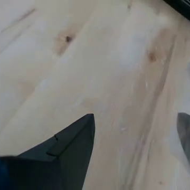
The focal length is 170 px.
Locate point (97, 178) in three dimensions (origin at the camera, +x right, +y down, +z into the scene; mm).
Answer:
(2, 71, 147)

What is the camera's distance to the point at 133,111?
0.599ft

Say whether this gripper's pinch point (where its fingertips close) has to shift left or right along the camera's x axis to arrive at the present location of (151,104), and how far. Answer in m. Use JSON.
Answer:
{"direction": "right", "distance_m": 0.040}

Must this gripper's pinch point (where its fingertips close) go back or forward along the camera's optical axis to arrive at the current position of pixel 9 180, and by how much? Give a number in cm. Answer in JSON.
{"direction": "back", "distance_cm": 6.7}

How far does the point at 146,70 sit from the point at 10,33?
0.152m

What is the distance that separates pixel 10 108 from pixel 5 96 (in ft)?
0.035

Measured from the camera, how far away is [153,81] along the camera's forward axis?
20.8 cm

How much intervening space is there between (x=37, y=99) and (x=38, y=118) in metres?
0.017

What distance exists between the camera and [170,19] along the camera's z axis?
0.892ft

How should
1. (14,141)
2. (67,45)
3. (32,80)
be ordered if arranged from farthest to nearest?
(67,45), (32,80), (14,141)

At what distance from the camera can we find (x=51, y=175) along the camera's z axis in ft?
0.189

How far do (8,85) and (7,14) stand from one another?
7.6 cm

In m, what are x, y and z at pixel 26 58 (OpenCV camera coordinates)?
(-0.062, -0.034, 0.169)

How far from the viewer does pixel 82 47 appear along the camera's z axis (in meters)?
0.193

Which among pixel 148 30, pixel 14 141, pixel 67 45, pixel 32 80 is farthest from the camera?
pixel 148 30

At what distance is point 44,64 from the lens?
172 millimetres

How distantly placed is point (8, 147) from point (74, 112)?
0.187 ft

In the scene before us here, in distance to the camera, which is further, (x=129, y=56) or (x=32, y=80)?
(x=129, y=56)

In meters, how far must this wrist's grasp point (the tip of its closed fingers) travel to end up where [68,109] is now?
0.075

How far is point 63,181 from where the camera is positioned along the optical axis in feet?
0.219

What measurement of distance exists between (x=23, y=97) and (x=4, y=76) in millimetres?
24

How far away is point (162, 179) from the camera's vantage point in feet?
0.537

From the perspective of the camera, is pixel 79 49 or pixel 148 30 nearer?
pixel 79 49

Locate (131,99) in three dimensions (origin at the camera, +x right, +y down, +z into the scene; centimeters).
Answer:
(4.1, 0.6, 18.8)

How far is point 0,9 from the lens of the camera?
0.180 meters

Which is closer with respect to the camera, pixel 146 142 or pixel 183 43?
pixel 146 142

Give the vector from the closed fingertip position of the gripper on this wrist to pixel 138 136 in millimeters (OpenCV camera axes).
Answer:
(19, 25, 67)
